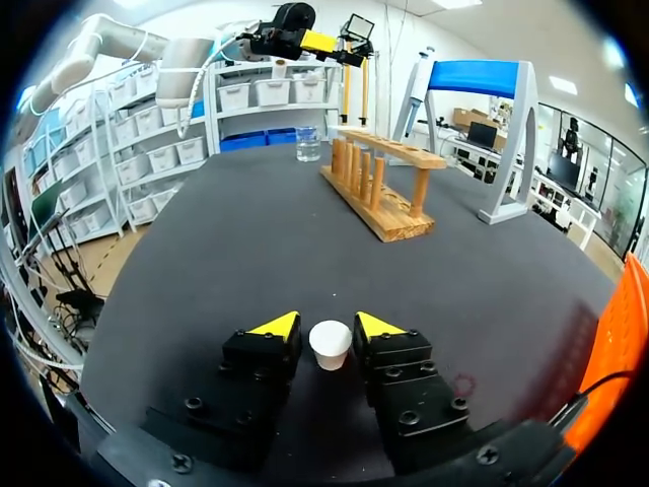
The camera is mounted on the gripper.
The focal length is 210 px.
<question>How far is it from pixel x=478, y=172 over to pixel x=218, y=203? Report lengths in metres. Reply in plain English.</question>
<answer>roughly 3.43 metres</answer>
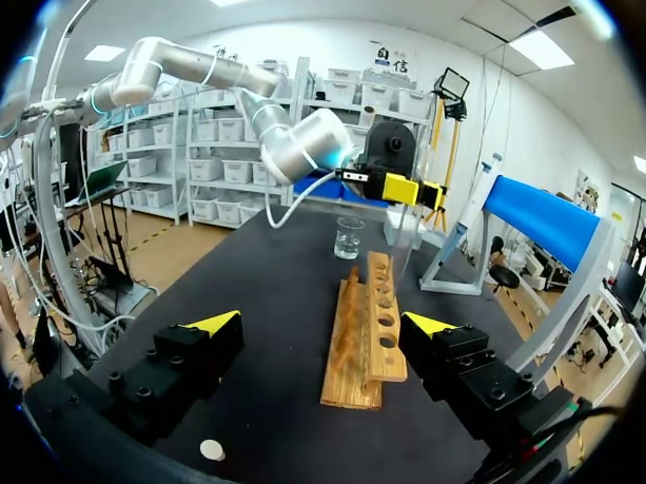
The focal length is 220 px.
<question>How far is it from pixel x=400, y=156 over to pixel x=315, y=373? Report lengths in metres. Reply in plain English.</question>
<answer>roughly 0.30 metres</answer>
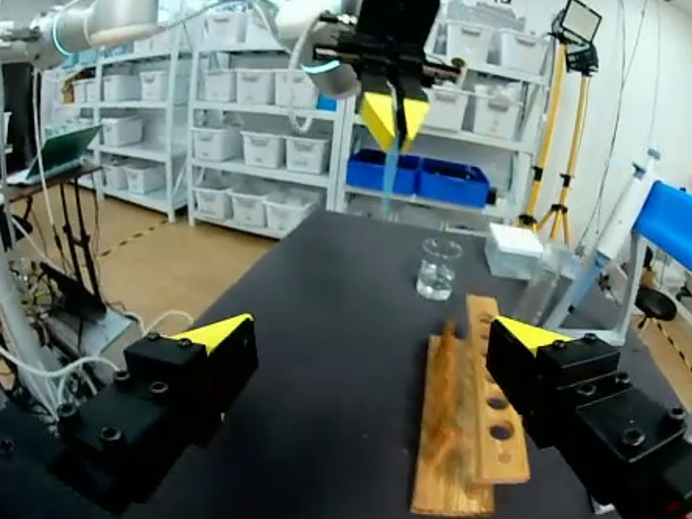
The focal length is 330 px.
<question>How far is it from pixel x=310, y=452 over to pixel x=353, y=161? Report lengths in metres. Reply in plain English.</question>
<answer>roughly 1.77 metres</answer>
